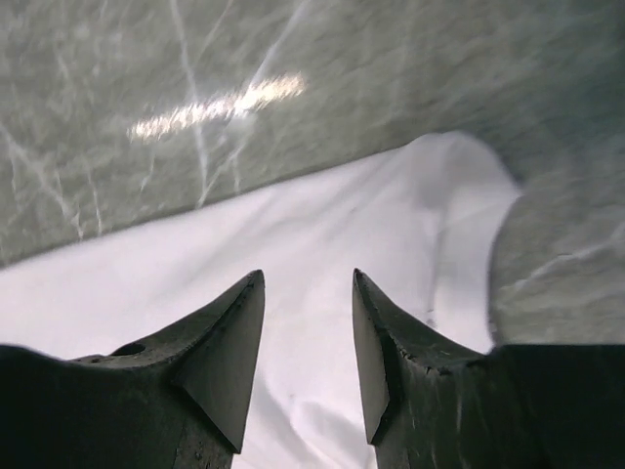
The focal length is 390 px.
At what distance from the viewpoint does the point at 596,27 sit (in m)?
0.16

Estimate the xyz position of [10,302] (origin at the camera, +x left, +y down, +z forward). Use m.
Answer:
(0.241, 0.054, 0.294)

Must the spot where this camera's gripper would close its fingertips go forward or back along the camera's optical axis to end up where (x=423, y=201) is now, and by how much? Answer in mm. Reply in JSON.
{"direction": "forward", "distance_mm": 55}

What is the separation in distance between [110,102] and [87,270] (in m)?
0.12

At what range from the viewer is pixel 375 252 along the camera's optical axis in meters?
0.22

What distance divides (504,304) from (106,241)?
0.829 feet

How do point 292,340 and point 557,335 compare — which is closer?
point 557,335

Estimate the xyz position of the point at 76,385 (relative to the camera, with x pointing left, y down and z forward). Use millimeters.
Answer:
(27, 17, 43)

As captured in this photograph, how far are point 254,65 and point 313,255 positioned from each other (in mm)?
108

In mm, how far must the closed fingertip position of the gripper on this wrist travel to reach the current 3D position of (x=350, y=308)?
98

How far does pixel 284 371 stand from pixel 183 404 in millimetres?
215

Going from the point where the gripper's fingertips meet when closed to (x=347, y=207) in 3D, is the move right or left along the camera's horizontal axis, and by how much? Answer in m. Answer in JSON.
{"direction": "right", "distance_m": 0.020}

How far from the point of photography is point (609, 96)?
170 millimetres

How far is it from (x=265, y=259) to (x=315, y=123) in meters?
0.09

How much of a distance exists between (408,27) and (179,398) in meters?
0.18

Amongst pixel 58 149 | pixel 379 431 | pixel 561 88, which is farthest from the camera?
pixel 58 149

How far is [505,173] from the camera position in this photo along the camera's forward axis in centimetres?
19.1

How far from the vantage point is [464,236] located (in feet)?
0.68

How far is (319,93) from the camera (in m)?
0.19

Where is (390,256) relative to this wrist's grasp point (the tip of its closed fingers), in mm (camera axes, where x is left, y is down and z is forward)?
(-45, -5, 71)

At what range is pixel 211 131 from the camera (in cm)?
21.1

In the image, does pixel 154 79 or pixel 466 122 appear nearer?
pixel 466 122

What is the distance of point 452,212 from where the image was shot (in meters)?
0.20

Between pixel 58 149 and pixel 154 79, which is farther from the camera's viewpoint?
pixel 58 149

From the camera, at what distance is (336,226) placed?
21.9cm

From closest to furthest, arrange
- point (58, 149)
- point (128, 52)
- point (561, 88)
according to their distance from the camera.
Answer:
point (561, 88) < point (128, 52) < point (58, 149)

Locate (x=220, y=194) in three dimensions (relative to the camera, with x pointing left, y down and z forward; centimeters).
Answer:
(5.9, -2.2, 22.5)
